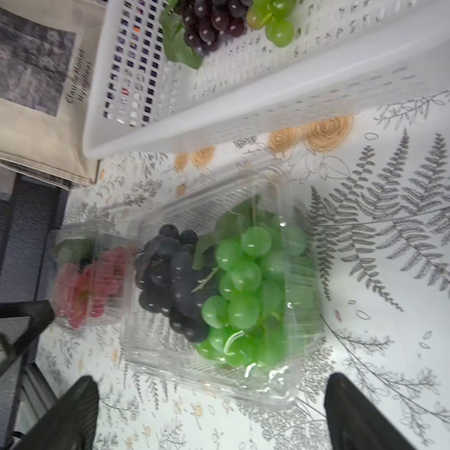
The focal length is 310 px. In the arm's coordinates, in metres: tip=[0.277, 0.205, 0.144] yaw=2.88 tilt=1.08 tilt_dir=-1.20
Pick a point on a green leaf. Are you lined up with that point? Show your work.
Green leaf: pixel (177, 51)
Spot straight below the gripper: (378, 365)
Gap right in the image ≈ -0.155 m
Gap up in the image ≈ 0.304 m
Image right, in the arm's axes = (cos(yaw), sin(yaw)) = (cos(2.88), sin(2.88)) = (-0.966, 0.259)
Image up, in the arm's axes = (-sin(yaw), cos(yaw)) = (-0.259, -0.966)
Move = gap right * image right + gap up * image up = -0.155 * (-0.966, 0.259) + 0.304 * (-0.259, -0.966) = (0.071, -0.334) m
Goal = tip + move = (0.277, 0.205) + (0.071, -0.334) = (0.348, -0.129) m
Length of the move = sqrt(0.071^2 + (-0.334)^2) = 0.341 m
Lined up (within 0.02 m)? 0.341 >= 0.02, so no
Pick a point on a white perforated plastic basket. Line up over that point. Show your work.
White perforated plastic basket: pixel (384, 44)
Spot straight below the gripper: (378, 365)
Gap right in the image ≈ 0.056 m
Gap up in the image ≈ 0.112 m
Image right, in the arm's axes = (cos(yaw), sin(yaw)) = (cos(2.88), sin(2.88)) = (-0.966, 0.259)
Image up, in the arm's axes = (-sin(yaw), cos(yaw)) = (-0.259, -0.966)
Move = gap right * image right + gap up * image up = 0.056 * (-0.966, 0.259) + 0.112 * (-0.259, -0.966) = (-0.083, -0.094) m
Goal = tip + move = (0.277, 0.205) + (-0.083, -0.094) = (0.194, 0.111) m
Length of the move = sqrt((-0.083)^2 + (-0.094)^2) = 0.125 m
Lined up before moving (within 0.02 m)? 0.125 >= 0.02, so no
